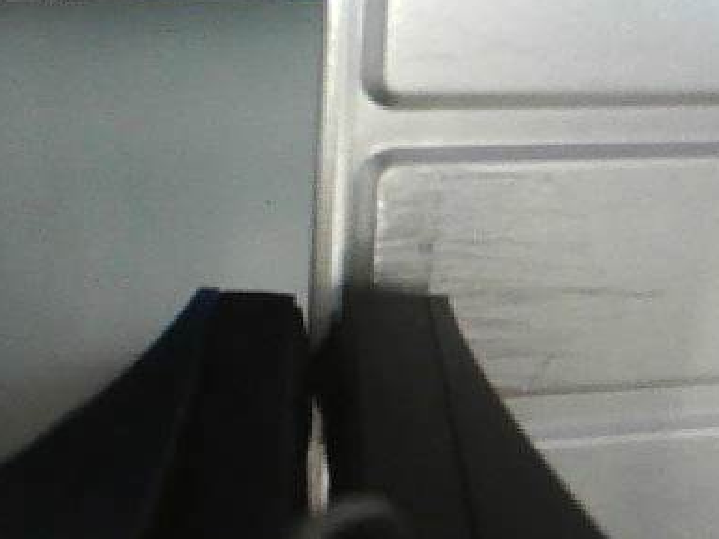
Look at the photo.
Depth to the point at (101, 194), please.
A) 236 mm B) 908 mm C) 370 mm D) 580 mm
B)
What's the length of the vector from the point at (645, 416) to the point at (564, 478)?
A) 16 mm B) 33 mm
A)
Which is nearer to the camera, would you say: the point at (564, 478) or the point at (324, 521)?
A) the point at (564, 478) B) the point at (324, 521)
B)
